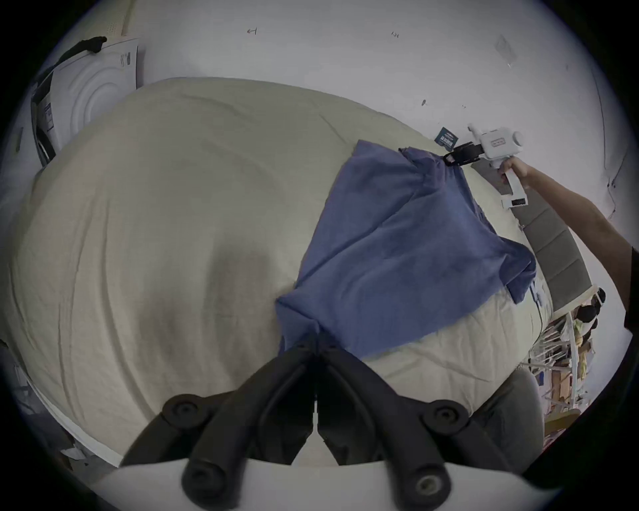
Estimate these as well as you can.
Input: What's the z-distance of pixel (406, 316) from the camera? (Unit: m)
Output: 0.175 m
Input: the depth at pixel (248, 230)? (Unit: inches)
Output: 6.4 in
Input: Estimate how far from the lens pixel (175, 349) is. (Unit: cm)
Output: 9.7 cm
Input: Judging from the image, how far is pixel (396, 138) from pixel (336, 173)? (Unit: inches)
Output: 16.5 in
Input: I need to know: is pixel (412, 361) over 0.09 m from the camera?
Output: yep
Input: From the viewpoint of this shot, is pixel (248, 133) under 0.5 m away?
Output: yep
